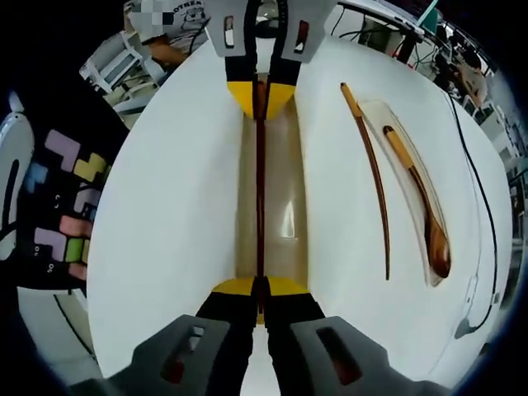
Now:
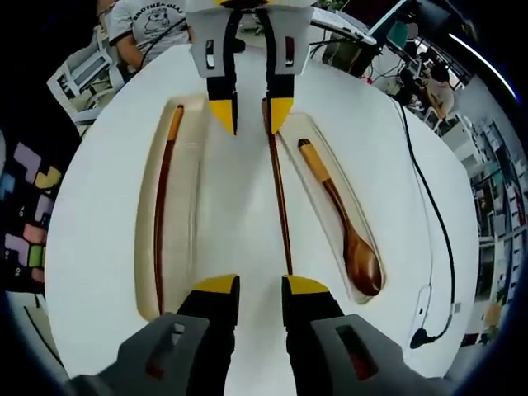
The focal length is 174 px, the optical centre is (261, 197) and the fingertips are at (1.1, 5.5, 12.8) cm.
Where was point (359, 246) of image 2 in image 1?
[437, 231]
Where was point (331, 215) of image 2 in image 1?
[416, 201]
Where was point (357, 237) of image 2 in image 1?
[436, 222]
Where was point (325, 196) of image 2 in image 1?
[411, 183]
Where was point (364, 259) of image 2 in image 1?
[440, 243]
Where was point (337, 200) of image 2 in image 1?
[421, 186]
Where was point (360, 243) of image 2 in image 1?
[438, 228]
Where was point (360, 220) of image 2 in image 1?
[436, 207]
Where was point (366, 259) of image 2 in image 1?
[442, 243]
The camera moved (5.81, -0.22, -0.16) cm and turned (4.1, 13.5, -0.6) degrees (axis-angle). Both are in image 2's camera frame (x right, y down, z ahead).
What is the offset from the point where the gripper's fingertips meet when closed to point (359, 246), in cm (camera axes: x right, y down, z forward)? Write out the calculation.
Match in image 1: (437, 231)
Lens distortion: too large to triangulate
Depth ≈ 14.5 cm
Right of the camera ≈ 9.4 cm
Down from the camera ≈ 4.7 cm
Offset = (right, down, depth) - fingertips = (9.4, 4.7, 14.5) - (1.1, 5.5, 12.8) = (8.3, -0.8, 1.7) cm
Between the fingers? no
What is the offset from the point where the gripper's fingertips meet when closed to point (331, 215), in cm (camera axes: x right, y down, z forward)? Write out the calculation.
Match in image 1: (416, 201)
Lens distortion: too large to triangulate
Depth ≈ 16.4 cm
Right of the camera ≈ 6.9 cm
Down from the camera ≈ 1.8 cm
Offset = (right, down, depth) - fingertips = (6.9, 1.8, 16.4) - (1.1, 5.5, 12.8) = (5.8, -3.7, 3.6) cm
Between the fingers? no
